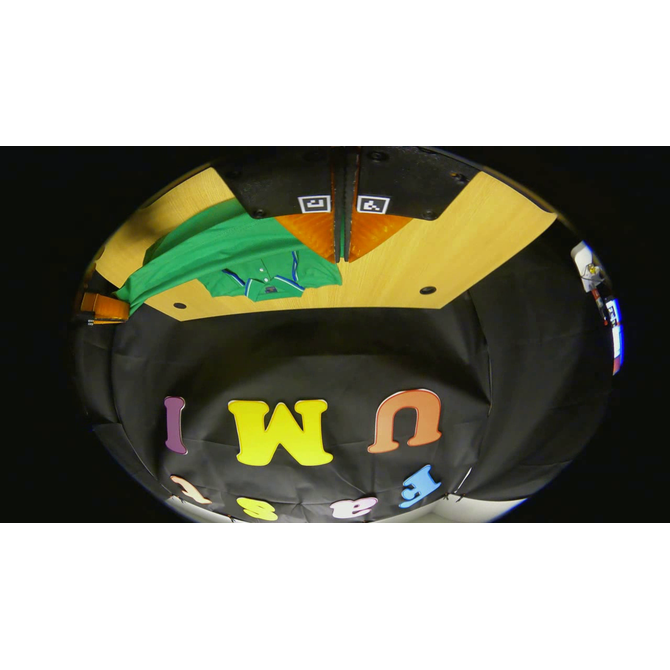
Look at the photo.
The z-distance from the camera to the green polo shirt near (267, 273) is 32.5 centimetres.
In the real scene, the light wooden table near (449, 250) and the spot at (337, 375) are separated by 52.8 centimetres, point to point.
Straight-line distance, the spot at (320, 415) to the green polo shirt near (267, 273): 50.7 centimetres.
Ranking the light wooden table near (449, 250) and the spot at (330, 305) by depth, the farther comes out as the spot at (330, 305).
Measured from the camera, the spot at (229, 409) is 44.4 centimetres away.
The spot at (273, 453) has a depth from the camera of 41.5 centimetres.
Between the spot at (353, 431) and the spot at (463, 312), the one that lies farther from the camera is the spot at (463, 312).
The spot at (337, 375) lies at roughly 54.7 centimetres from the camera.
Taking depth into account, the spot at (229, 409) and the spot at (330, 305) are 55.1 centimetres apart.
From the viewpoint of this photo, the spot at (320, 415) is 50.2 centimetres away.
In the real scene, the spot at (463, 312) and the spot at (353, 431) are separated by 74.2 centimetres, point to point.
